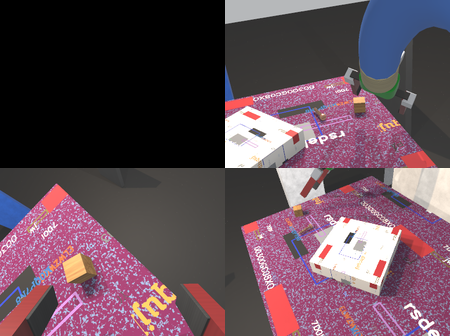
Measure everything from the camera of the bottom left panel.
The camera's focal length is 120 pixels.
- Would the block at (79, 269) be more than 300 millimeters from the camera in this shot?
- nope
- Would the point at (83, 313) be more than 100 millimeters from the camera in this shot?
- yep
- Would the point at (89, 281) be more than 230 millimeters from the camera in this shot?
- nope
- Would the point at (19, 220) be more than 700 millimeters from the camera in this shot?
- yep
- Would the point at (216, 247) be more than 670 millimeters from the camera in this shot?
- yep
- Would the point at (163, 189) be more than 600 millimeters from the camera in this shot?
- yep
